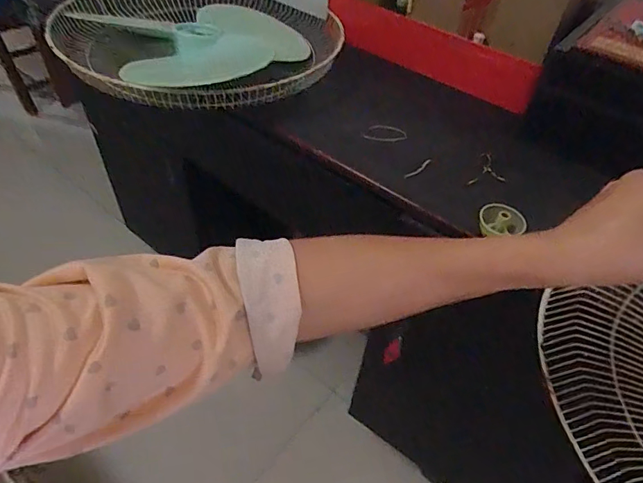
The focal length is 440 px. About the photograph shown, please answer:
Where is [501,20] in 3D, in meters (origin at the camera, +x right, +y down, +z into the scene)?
(0.305, -0.372, 0.723)

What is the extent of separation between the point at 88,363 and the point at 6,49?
7.378 feet

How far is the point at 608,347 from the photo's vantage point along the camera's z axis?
0.416m

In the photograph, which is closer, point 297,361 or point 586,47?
point 586,47

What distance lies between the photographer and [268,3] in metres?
0.955

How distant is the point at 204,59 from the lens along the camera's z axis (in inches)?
27.20

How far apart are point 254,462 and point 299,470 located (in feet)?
0.379

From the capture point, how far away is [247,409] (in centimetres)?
118.5

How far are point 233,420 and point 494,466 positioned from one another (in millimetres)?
650

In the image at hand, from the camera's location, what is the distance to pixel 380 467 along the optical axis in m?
1.048

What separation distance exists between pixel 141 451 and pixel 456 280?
3.536 feet

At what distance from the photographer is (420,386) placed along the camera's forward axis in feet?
2.980

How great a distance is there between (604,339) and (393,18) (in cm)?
62.1

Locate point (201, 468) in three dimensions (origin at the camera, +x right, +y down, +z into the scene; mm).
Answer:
(-290, 552, 1078)

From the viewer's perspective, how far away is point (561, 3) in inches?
26.21

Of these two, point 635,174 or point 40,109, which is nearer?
point 635,174

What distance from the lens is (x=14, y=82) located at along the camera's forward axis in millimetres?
1995

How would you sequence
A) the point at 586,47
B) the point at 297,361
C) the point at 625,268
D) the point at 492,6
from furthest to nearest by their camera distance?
the point at 297,361 → the point at 492,6 → the point at 586,47 → the point at 625,268

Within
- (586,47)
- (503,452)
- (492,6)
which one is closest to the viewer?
(586,47)

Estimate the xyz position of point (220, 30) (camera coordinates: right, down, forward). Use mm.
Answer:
(-154, -325, 680)

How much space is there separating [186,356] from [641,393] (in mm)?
427

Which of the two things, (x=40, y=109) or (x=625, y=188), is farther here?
(x=40, y=109)

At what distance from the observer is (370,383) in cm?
93.1
